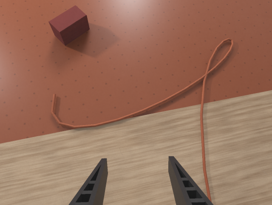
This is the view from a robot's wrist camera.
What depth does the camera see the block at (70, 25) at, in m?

That's 0.259 m.

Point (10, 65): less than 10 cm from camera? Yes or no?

No

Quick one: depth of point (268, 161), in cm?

23.1 cm.

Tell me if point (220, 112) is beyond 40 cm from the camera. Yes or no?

No

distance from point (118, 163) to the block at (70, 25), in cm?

Around 17.9 cm.

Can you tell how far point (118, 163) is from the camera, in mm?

About 222 mm.

